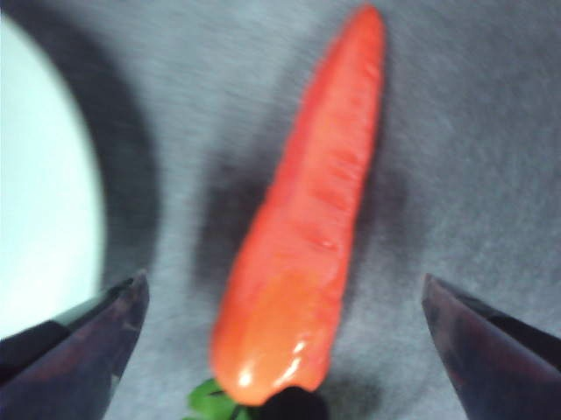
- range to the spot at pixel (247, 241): 0.137 meters
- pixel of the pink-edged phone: not found
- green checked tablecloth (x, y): not in frame
